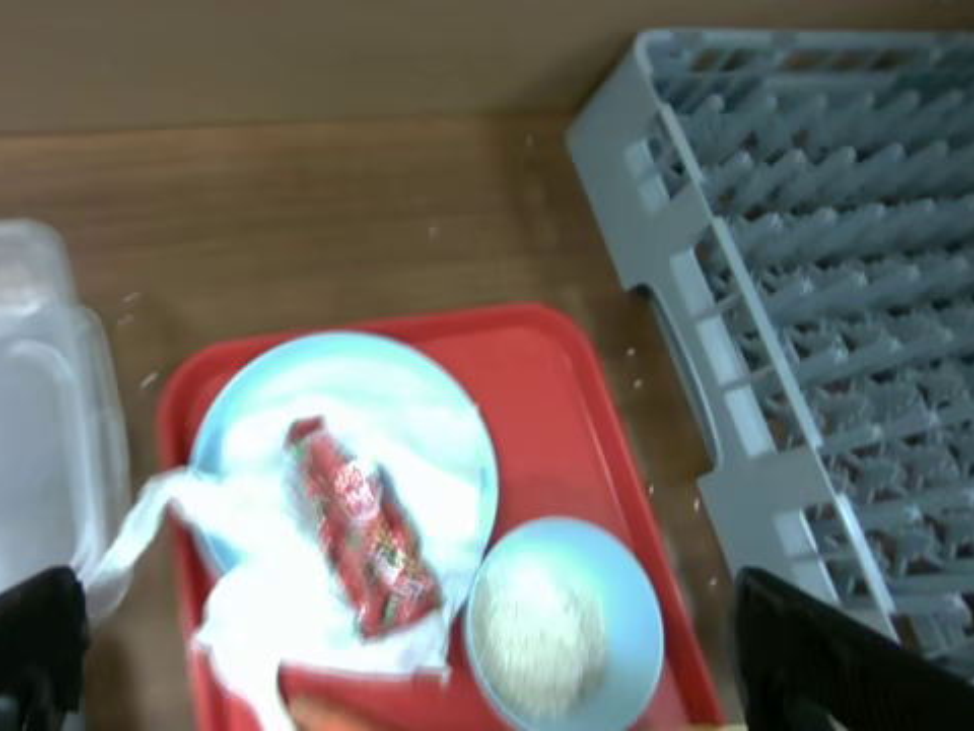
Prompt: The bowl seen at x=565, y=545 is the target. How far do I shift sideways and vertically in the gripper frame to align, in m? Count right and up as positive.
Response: 0.095, -0.205

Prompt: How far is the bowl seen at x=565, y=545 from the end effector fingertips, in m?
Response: 0.334

